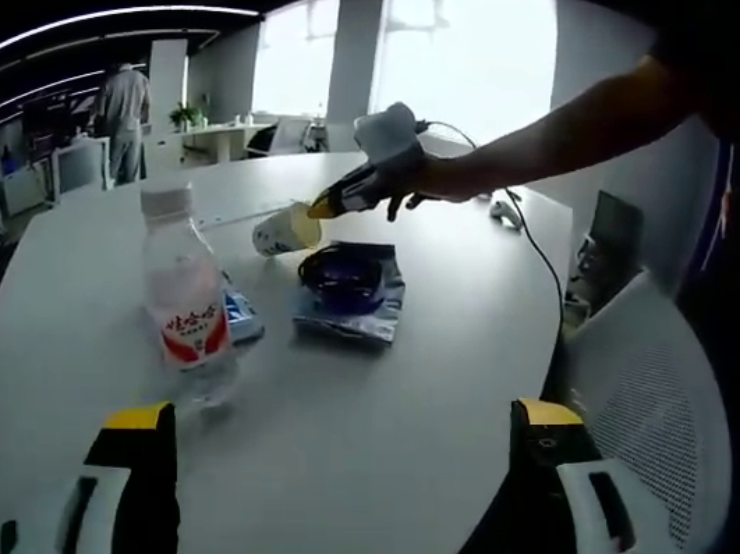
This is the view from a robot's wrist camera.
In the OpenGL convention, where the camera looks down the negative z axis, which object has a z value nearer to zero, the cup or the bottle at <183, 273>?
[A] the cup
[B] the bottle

B

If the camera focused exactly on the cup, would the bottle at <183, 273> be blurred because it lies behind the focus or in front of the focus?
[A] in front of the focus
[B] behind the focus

A

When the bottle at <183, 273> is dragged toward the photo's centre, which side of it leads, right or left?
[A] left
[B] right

B

